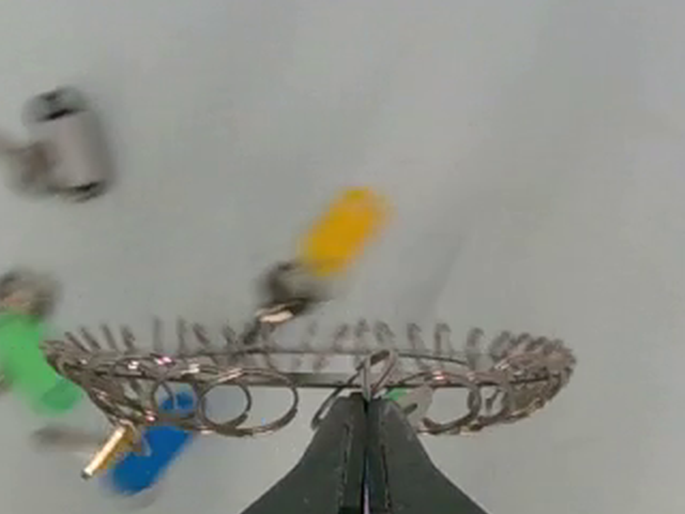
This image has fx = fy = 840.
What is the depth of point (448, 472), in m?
0.365
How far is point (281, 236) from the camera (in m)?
0.376
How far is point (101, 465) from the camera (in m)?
0.344
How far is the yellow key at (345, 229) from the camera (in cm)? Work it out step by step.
Actual size ≈ 4.7 cm
Edges: (308, 270), (376, 195)
Size in pixels = √((376 - 308)² + (270 - 195)²) = 101 px
Depth = focal length · actual size / size in pixels = 840 · 4.7 / 101 = 39.1 cm
